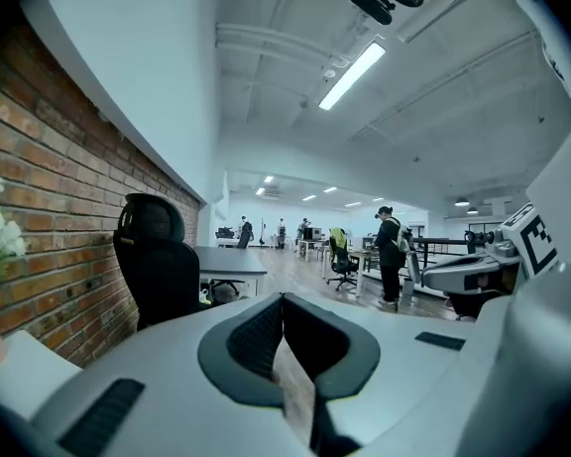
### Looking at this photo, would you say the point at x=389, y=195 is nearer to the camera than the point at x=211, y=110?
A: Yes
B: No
B

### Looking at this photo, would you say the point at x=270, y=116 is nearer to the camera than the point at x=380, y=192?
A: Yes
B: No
A

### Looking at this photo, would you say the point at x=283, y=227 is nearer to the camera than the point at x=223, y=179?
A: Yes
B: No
B

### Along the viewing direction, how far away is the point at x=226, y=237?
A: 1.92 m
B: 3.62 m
B

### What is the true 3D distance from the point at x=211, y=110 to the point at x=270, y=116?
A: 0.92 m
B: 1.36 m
B

